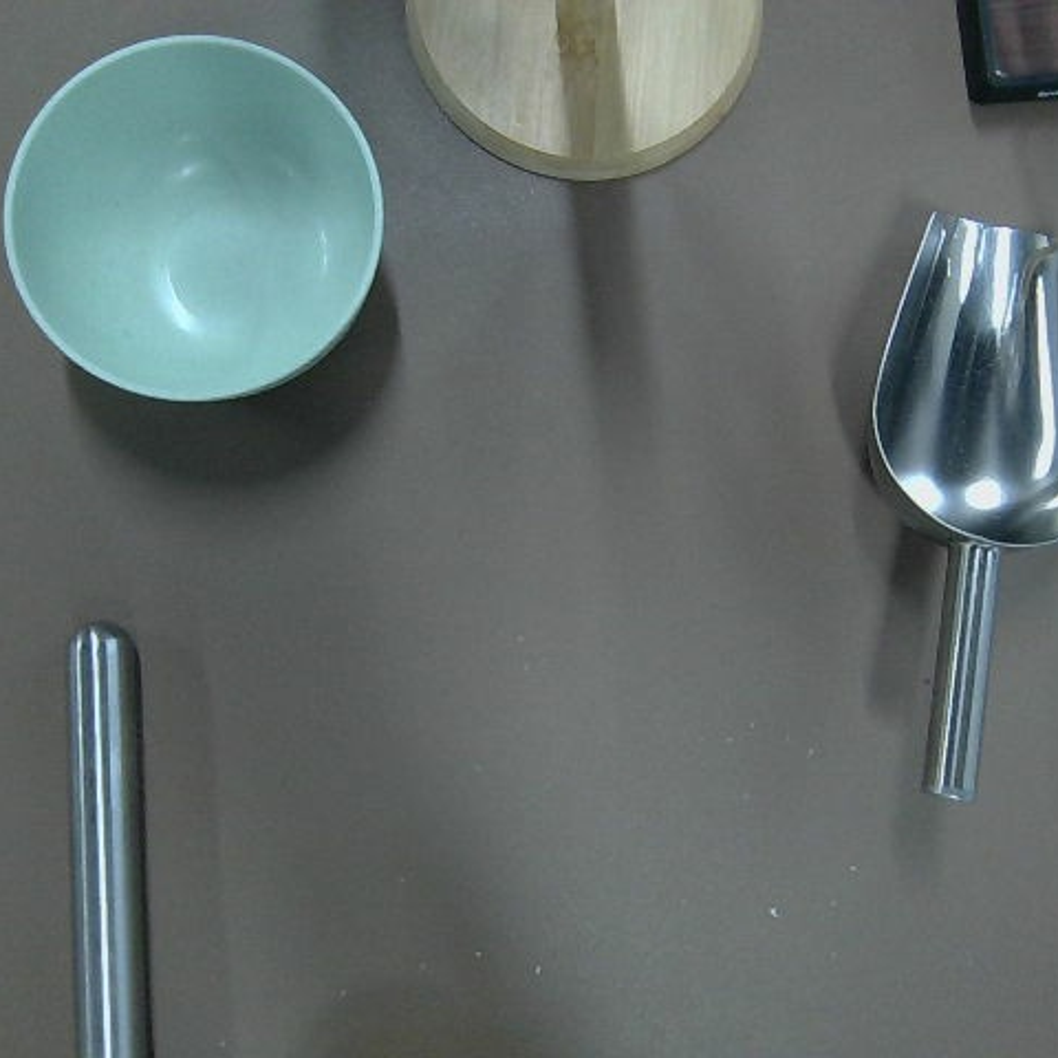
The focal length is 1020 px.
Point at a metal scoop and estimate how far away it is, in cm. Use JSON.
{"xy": [988, 417], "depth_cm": 40.7}
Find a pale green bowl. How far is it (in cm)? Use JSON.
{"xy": [192, 219], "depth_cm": 41.5}
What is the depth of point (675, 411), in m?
0.426
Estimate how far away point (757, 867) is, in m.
0.414
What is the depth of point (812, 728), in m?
0.419
